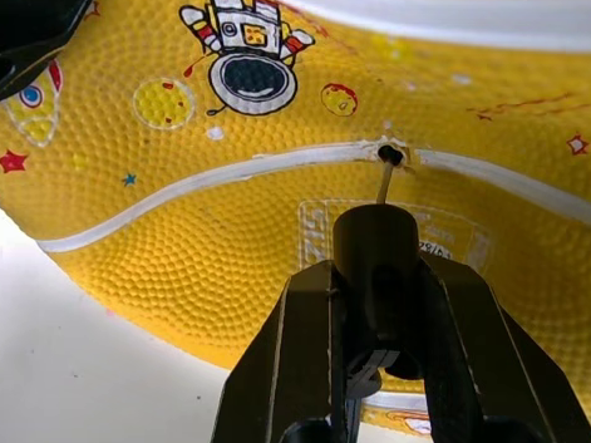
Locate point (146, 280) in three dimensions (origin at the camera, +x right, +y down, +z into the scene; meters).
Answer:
(-0.039, 0.016, 0.132)

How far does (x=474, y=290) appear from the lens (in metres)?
0.077

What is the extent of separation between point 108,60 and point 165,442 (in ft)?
0.637

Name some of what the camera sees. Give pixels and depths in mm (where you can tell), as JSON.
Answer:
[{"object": "needle", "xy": [387, 180]}, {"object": "ball", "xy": [526, 107], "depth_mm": 72}]

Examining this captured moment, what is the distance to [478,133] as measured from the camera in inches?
3.70

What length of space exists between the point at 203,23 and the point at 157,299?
0.231 ft

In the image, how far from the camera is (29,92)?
0.107 metres

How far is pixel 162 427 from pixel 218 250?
149mm

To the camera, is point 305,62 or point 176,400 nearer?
point 305,62

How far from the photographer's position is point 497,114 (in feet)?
0.276

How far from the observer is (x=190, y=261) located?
0.430 ft

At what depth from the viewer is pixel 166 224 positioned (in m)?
0.130

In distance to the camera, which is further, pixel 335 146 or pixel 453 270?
pixel 335 146

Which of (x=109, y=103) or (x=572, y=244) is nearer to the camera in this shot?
(x=572, y=244)

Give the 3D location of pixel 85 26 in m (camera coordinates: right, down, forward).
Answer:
(-0.040, -0.037, 0.098)

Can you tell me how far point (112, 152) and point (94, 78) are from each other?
0.018m

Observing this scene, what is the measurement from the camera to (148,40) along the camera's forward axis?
0.101 meters

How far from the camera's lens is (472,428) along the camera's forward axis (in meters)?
0.060
